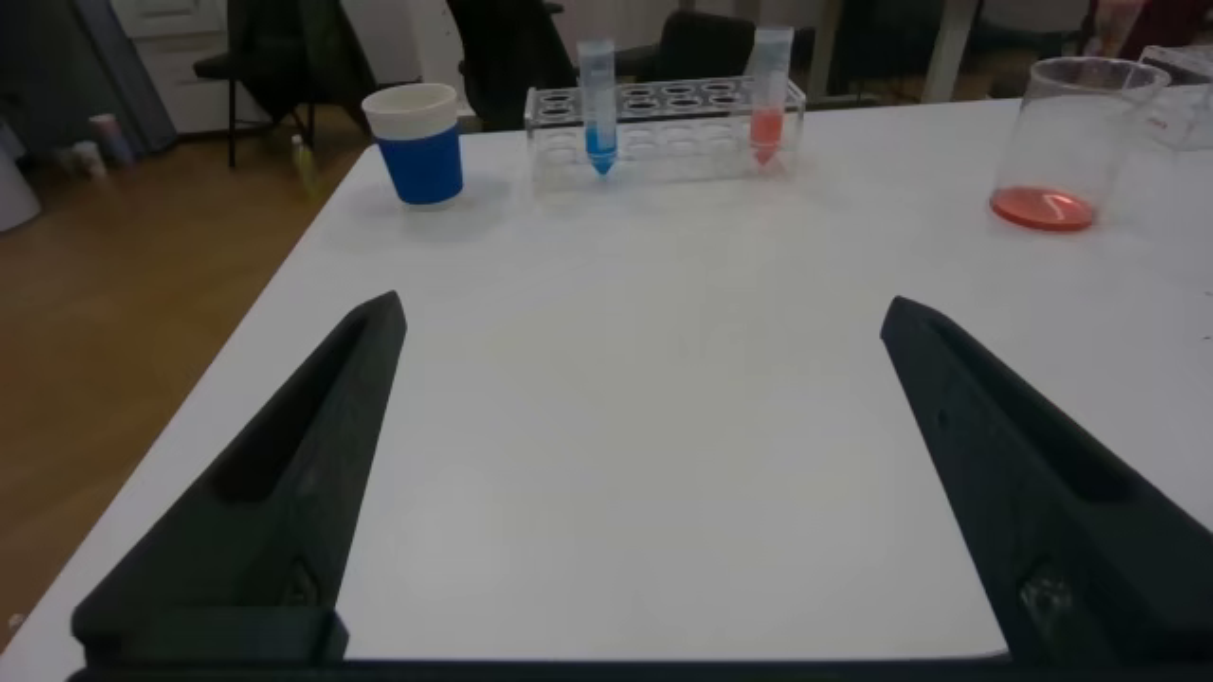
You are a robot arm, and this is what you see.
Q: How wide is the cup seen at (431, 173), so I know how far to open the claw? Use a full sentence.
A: The breadth of the cup seen at (431, 173) is about 65 mm.
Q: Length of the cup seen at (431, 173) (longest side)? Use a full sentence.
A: At its longest, the cup seen at (431, 173) measures roughly 104 mm.
